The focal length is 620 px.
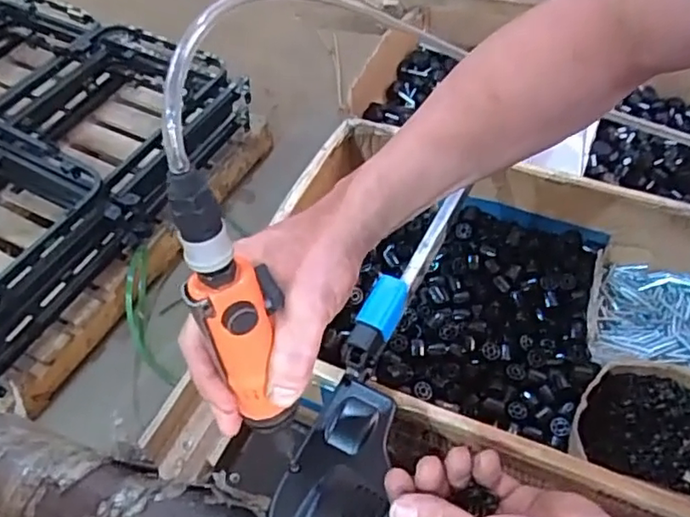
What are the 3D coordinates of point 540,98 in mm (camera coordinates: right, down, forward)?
(129, -106, 401)

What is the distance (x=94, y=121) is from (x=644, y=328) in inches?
68.95

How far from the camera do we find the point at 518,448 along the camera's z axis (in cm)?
53.5

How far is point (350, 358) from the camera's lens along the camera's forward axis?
0.536 meters

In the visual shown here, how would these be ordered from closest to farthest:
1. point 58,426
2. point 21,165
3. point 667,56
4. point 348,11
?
1. point 667,56
2. point 348,11
3. point 58,426
4. point 21,165

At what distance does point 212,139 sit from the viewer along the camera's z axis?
179.5cm

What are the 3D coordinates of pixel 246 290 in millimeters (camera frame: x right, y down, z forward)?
(-54, 17, 343)

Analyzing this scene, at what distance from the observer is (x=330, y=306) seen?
374 millimetres

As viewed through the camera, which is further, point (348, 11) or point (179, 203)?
point (348, 11)

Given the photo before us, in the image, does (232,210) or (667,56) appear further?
(232,210)

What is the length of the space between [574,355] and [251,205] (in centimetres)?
129.0

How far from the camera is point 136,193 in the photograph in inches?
58.96

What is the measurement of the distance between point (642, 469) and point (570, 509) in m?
0.324

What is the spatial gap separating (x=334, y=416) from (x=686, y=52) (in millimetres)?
370

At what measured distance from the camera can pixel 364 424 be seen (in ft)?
1.659

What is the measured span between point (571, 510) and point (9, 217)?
67.72 inches

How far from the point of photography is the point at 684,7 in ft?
1.187

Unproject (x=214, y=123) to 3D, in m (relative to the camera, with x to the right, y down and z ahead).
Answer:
(-0.375, -0.391, 1.774)

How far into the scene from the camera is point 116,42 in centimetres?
192.3

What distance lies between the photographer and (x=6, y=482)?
0.544m

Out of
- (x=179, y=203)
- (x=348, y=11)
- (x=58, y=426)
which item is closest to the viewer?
(x=179, y=203)

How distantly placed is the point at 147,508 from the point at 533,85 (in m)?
0.450

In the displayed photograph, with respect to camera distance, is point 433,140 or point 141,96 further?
point 141,96
